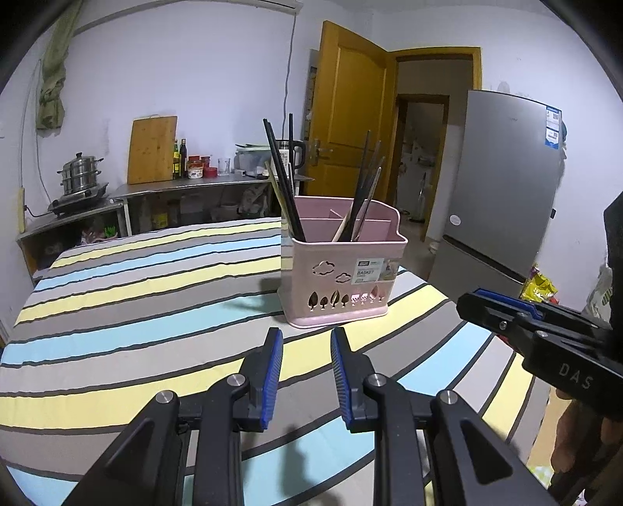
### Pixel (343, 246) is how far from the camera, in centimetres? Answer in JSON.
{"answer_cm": 25.1}

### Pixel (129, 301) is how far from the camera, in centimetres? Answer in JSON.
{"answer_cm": 27.9}

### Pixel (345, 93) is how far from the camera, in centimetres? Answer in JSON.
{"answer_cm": 133.0}

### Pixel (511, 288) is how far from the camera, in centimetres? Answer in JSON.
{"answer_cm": 75.7}

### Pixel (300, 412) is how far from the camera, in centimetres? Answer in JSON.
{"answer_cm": 18.5}

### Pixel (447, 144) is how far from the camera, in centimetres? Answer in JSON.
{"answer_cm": 223.6}

